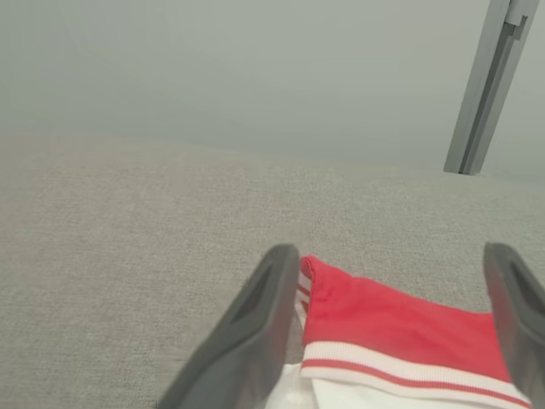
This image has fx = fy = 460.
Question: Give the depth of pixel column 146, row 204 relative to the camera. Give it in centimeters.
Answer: Roughly 34.9 cm.

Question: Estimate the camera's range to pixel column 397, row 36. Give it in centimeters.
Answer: Roughly 66.0 cm.

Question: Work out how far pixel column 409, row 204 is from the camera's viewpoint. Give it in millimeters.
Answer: Roughly 370 mm.

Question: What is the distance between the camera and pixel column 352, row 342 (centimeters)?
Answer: Roughly 19.4 cm.

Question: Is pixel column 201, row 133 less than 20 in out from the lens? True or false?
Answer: False.

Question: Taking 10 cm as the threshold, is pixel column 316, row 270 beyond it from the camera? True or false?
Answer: True.

